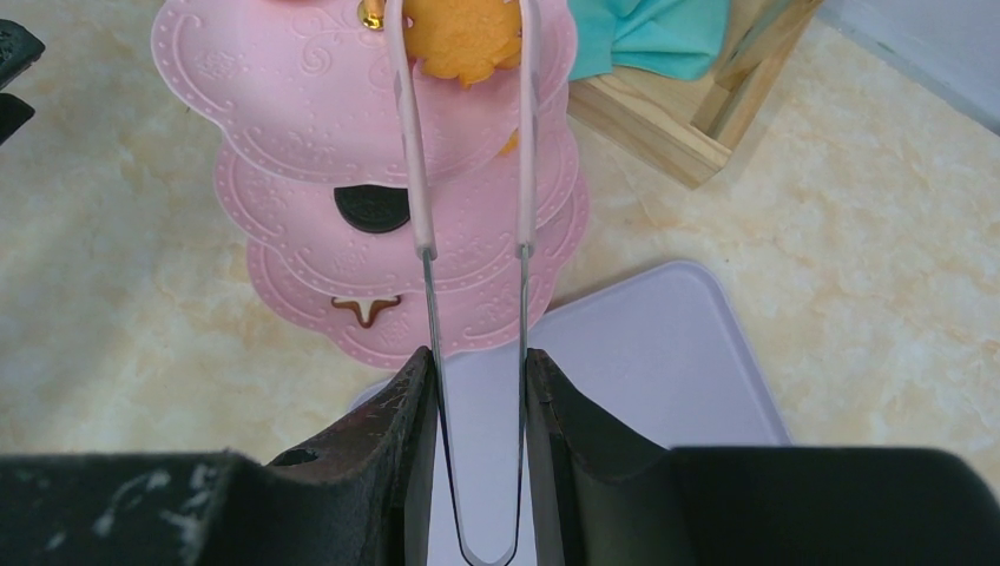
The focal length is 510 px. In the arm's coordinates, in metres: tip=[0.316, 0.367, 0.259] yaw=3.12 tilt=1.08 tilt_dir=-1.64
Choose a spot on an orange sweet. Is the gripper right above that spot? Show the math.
Orange sweet: pixel (472, 41)
Where the gripper would land: (465, 379)
Gap right in the image ≈ -0.005 m
Gap up in the image ≈ 0.106 m
Image right, in the arm's axes = (cos(yaw), sin(yaw)) = (cos(3.12), sin(3.12)) = (-1.000, 0.022)
Image up, in the arm's axes = (-sin(yaw), cos(yaw)) = (-0.022, -1.000)
Move = gap right × image right + gap up × image up = -0.005 × (-1.000, 0.022) + 0.106 × (-0.022, -1.000) = (0.003, -0.106) m
Target = tip + move = (0.316, 0.367) + (0.003, -0.106) = (0.319, 0.261) m
Distance to move = √(0.003² + (-0.106)²) = 0.106 m
Lined up (within 0.02 m)? 0.106 ≥ 0.02, so no
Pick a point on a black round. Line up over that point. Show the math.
Black round: pixel (372, 210)
Where the gripper would land: (465, 379)
Gap right in the image ≈ -0.055 m
Gap up in the image ≈ 0.086 m
Image right, in the arm's axes = (cos(yaw), sin(yaw)) = (cos(3.12), sin(3.12)) = (-1.000, 0.022)
Image up, in the arm's axes = (-sin(yaw), cos(yaw)) = (-0.022, -1.000)
Move = gap right × image right + gap up × image up = -0.055 × (-1.000, 0.022) + 0.086 × (-0.022, -1.000) = (0.053, -0.087) m
Target = tip + move = (0.316, 0.367) + (0.053, -0.087) = (0.369, 0.280) m
Distance to move = √(0.053² + (-0.087)²) = 0.102 m
Lined up to begin with (within 0.02 m)? 0.102 ≥ 0.02, so no
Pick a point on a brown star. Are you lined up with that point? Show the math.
Brown star: pixel (363, 310)
Where the gripper would land: (465, 379)
Gap right in the image ≈ -0.075 m
Gap up in the image ≈ 0.047 m
Image right, in the arm's axes = (cos(yaw), sin(yaw)) = (cos(3.12), sin(3.12)) = (-1.000, 0.022)
Image up, in the arm's axes = (-sin(yaw), cos(yaw)) = (-0.022, -1.000)
Move = gap right × image right + gap up × image up = -0.075 × (-1.000, 0.022) + 0.047 × (-0.022, -1.000) = (0.074, -0.049) m
Target = tip + move = (0.316, 0.367) + (0.074, -0.049) = (0.390, 0.318) m
Distance to move = √(0.074² + (-0.049)²) = 0.089 m
Lined up (within 0.02 m)? 0.089 ≥ 0.02, so no
